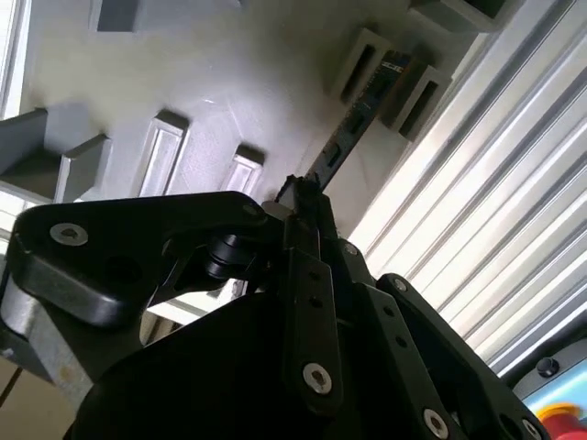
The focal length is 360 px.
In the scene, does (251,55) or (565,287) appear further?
(565,287)

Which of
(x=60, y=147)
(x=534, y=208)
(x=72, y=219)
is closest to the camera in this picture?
(x=72, y=219)

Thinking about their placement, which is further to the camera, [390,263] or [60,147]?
[390,263]

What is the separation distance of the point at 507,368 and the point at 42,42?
1.335ft

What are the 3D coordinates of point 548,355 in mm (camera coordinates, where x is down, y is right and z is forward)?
(115, 216, 303)

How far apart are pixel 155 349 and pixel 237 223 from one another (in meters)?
0.041

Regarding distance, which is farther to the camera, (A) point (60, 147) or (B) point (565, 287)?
(B) point (565, 287)

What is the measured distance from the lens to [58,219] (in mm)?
73

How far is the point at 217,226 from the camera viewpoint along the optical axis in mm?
93

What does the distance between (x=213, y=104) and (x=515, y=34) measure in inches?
6.55

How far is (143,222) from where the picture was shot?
0.271ft

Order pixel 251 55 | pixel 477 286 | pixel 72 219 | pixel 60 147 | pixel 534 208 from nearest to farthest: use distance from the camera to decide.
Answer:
pixel 72 219 < pixel 251 55 < pixel 60 147 < pixel 534 208 < pixel 477 286

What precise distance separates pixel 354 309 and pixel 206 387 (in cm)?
4.6

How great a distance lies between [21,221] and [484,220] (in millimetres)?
254

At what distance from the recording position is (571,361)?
27.0cm

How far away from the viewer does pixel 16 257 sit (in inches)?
2.57

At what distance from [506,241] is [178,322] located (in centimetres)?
25.1

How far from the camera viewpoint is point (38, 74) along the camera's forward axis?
0.191 meters

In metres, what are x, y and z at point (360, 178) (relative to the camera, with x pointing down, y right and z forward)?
(-0.025, 0.042, 0.221)

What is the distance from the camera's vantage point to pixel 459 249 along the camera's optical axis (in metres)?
0.256

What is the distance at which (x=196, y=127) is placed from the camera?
20.4 cm

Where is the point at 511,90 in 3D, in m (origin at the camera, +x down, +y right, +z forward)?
(-0.074, 0.125, 0.205)

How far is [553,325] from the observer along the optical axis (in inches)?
11.44
